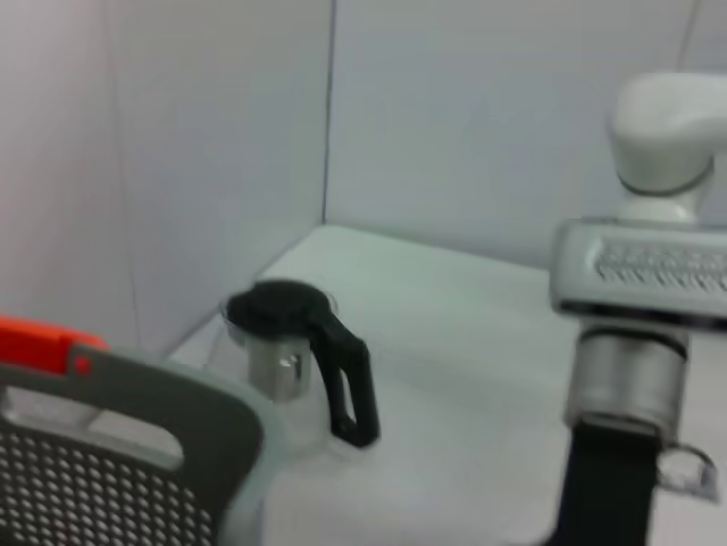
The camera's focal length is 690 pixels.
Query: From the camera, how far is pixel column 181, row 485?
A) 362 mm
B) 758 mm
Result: A)
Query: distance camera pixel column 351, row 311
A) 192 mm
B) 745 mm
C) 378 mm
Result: B)
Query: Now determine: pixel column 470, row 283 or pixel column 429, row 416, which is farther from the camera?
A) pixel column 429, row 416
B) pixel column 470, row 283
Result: B)
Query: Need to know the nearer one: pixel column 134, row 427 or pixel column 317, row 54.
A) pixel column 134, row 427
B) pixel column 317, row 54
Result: A)
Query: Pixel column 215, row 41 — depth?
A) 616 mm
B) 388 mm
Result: A)
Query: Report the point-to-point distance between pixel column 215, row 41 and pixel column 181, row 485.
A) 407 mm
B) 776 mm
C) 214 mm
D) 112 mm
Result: A)
